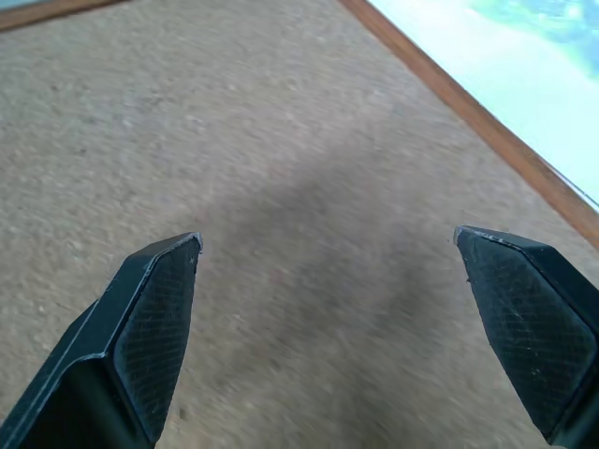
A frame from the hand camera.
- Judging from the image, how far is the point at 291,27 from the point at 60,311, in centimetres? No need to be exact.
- 22 cm
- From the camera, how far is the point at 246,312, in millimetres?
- 155 mm
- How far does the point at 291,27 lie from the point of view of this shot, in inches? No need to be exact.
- 10 in
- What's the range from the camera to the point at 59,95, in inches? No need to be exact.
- 8 in
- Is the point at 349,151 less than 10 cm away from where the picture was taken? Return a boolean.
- False
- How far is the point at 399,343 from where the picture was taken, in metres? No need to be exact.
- 0.15 m
